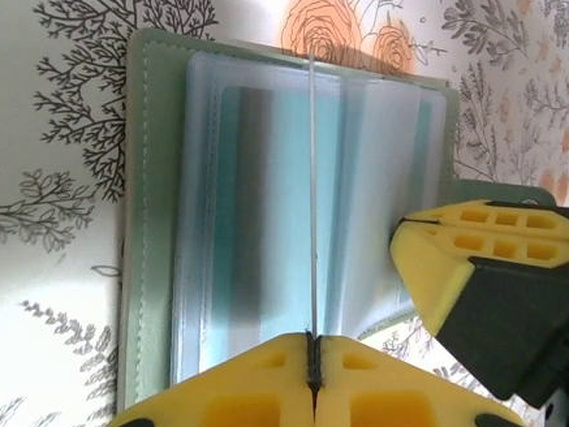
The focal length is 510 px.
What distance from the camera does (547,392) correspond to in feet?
0.58

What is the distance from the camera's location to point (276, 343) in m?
0.09

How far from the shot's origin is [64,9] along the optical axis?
0.349 ft

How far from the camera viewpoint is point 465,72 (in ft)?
0.79

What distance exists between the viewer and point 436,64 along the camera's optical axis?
0.22m

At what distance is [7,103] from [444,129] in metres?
0.17

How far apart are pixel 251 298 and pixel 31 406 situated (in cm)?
5.9

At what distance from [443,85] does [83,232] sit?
172 millimetres

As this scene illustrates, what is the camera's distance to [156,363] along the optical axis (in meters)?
0.14

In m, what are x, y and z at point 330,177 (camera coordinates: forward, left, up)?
(0.167, -0.015, 0.012)

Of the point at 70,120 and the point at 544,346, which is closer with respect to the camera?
the point at 70,120

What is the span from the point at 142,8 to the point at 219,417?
0.305 ft

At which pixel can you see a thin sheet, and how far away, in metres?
(313, 201), 0.161 metres

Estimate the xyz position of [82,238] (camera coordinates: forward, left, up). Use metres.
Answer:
(0.119, 0.046, -0.006)

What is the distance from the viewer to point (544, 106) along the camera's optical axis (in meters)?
0.33

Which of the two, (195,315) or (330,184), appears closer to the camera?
(195,315)

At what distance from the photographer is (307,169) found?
15.7cm
